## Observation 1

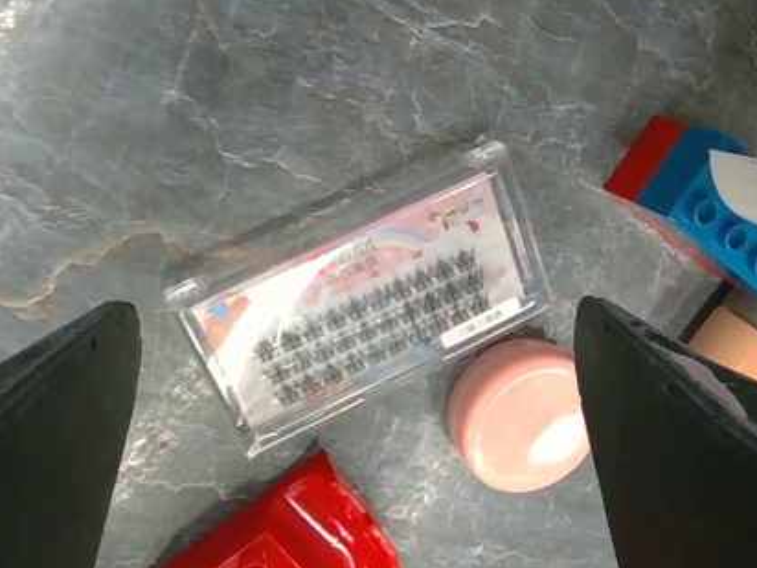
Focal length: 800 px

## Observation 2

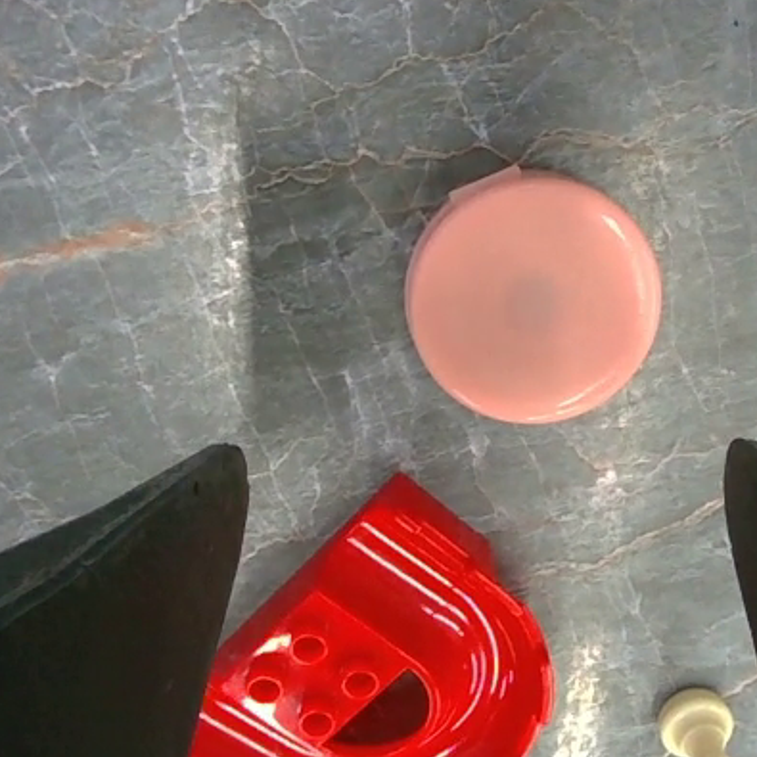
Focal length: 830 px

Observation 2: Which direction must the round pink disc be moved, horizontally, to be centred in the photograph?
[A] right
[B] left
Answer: B
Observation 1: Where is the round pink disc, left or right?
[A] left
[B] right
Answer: B
